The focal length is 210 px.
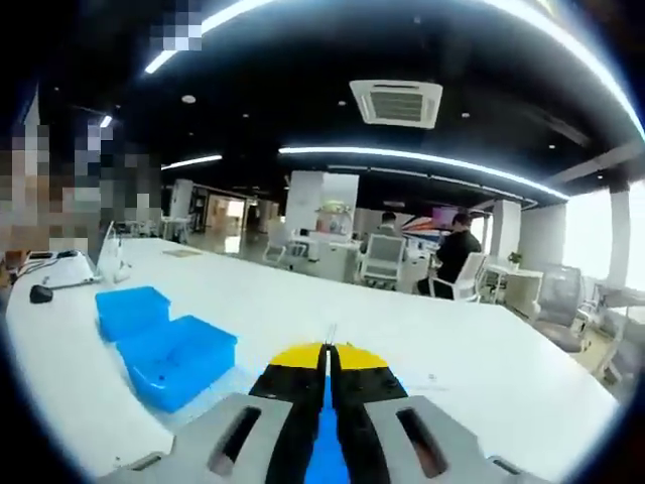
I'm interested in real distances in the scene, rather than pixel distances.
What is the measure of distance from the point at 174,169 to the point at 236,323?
5074mm

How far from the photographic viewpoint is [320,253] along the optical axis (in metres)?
3.233

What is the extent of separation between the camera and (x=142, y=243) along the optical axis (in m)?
1.011

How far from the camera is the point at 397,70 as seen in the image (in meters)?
1.399

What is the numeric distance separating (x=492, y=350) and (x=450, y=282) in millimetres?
1551

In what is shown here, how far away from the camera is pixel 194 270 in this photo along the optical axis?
74.0 centimetres

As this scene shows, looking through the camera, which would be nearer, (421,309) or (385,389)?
(385,389)

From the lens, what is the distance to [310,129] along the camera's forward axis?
289.2cm

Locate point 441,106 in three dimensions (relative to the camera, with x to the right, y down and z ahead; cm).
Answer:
(126.3, -151.1, 171.5)

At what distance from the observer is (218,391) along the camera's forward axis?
0.700 ft

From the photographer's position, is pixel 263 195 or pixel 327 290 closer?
pixel 327 290

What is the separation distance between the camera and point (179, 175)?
3852mm

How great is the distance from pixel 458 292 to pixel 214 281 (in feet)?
6.074

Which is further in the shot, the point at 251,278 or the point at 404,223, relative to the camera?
the point at 404,223

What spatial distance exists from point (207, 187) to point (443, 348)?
16.065ft

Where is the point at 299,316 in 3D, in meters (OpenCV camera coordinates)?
(-0.068, 0.184, 0.526)

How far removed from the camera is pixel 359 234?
166.55 inches

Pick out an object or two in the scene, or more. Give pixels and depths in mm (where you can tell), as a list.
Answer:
- blue bins (133, 308)
- resistor (331, 333): 457 mm
